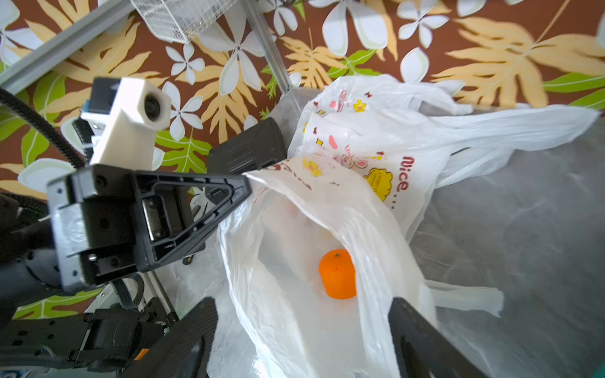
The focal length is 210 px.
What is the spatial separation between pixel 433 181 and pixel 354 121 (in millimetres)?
172

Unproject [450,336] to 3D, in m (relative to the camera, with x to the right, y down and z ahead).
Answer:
(0.204, 0.190, 0.290)

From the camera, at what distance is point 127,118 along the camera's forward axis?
0.542 ft

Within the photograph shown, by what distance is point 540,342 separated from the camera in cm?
25.7

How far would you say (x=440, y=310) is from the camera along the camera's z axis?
30.8 cm

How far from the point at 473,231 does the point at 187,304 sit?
57.8 cm

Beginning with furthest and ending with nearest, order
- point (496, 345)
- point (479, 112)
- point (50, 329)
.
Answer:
point (479, 112), point (50, 329), point (496, 345)

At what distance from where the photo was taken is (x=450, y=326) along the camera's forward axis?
0.296m

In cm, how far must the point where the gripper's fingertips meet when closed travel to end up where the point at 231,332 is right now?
39.6

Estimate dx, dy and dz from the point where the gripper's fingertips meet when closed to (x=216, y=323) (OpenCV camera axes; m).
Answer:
(-0.040, 0.007, 0.002)

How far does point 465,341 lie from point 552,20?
47.1 cm

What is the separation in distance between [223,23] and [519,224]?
814 millimetres

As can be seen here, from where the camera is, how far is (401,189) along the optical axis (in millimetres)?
402

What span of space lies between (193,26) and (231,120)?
31.6 cm

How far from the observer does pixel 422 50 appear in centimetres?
47.5

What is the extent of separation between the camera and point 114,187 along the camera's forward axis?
13.5cm

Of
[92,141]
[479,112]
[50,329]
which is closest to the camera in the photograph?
[92,141]

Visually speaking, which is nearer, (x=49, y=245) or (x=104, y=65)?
(x=49, y=245)

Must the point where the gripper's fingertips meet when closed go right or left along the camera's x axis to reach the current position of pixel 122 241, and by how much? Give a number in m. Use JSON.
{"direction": "left", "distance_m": 0.116}

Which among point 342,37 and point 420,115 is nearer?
point 420,115

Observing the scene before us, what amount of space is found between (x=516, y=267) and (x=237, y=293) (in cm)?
38.0

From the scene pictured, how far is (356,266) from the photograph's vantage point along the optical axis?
172 millimetres

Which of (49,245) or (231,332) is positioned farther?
(231,332)

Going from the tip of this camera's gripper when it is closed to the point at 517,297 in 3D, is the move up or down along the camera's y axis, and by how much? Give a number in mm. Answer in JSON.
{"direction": "down", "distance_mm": 87}

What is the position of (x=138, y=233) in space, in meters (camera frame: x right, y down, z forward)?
(-0.111, 0.029, 0.145)

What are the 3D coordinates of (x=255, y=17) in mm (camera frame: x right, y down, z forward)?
(-142, -500, 663)

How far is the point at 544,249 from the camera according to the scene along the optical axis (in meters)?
0.299
